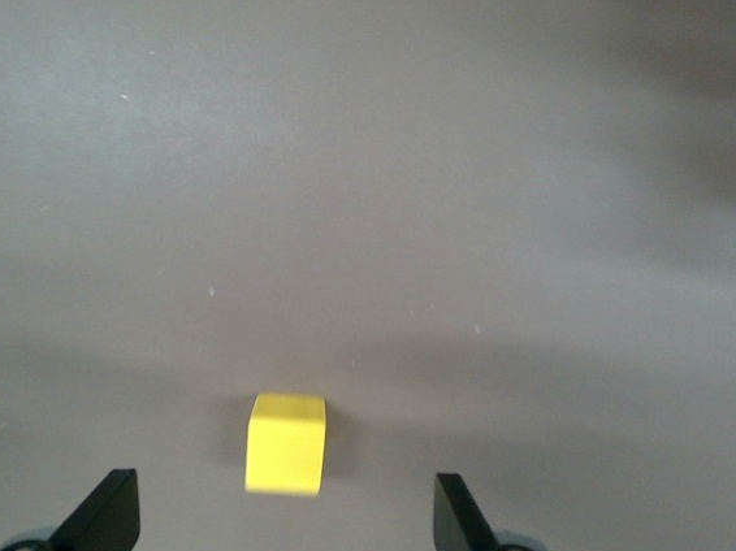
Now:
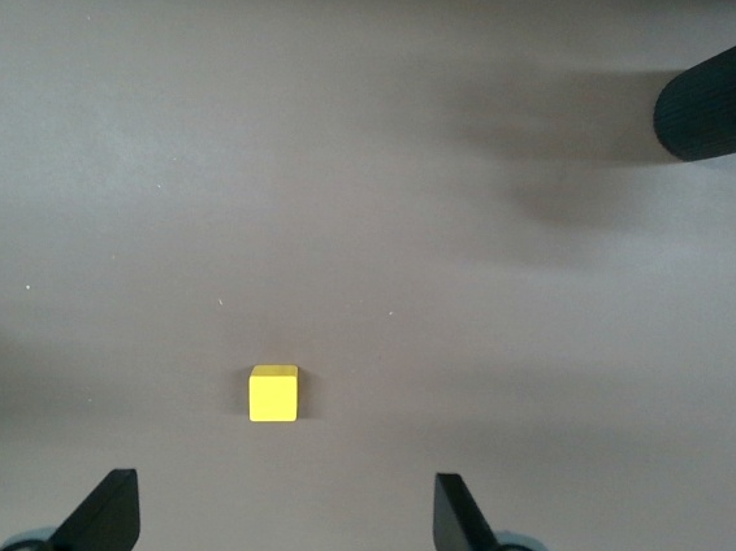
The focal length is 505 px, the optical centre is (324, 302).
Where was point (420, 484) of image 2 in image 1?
out of view
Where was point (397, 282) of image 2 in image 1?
[494, 282]
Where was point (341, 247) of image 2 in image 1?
[412, 219]
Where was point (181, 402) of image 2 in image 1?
[142, 436]
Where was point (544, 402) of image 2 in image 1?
[695, 482]
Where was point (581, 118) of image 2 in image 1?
out of view
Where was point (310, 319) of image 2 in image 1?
[351, 327]
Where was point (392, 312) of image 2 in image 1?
[480, 327]
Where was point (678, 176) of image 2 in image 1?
out of view
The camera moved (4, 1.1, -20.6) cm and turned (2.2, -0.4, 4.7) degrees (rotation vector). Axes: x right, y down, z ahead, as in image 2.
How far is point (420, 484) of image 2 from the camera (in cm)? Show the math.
Same point in image 1: out of view, so can't triangulate
Depth ~ 58.9 cm
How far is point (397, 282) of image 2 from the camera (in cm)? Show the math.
Same point in image 1: (494, 282)
Lens distortion: small
With the camera's turn undone = (494, 282) rotated by (-2.2, 0.4, -4.7) degrees = (496, 287)
Parallax in x = 496 - 397 = 99 px
Pixels from centre = 496 - 324 = 172 px
Depth = (focal length * move right - pixels from centre * move ahead) / parallax = (505 * 4 - 172 * (-20.6)) / 99 = (2020 - (-3543.2)) / 99 = 5563.2 / 99 = 56.2 cm
